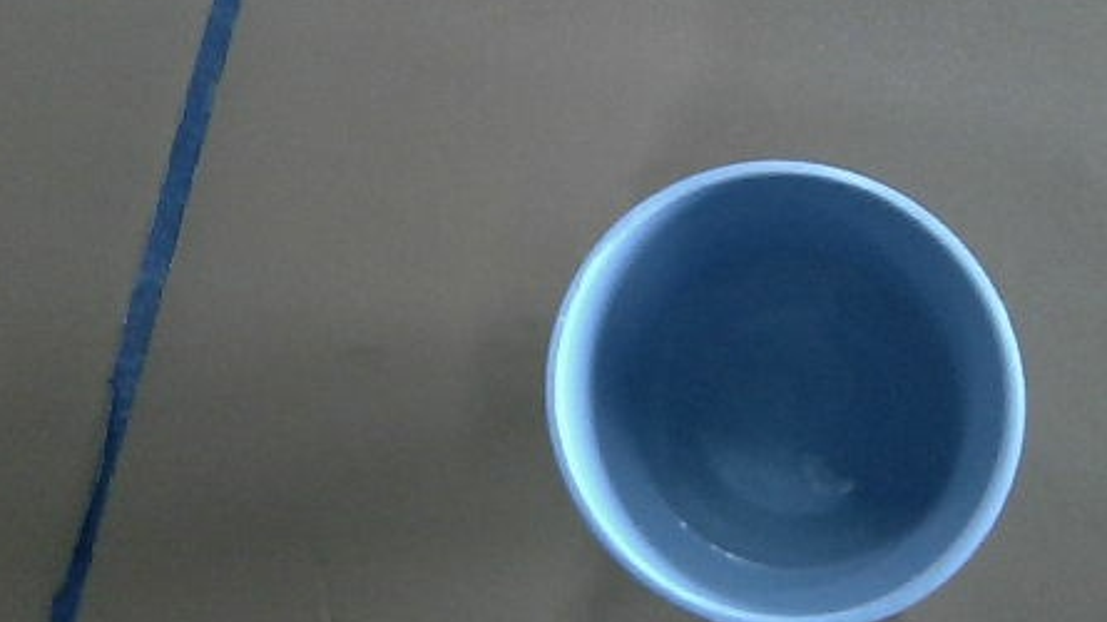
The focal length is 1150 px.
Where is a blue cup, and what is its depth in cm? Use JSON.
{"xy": [789, 379], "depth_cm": 28.5}
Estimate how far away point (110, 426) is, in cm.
32.9
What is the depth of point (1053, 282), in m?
0.29
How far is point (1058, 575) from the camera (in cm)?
27.6
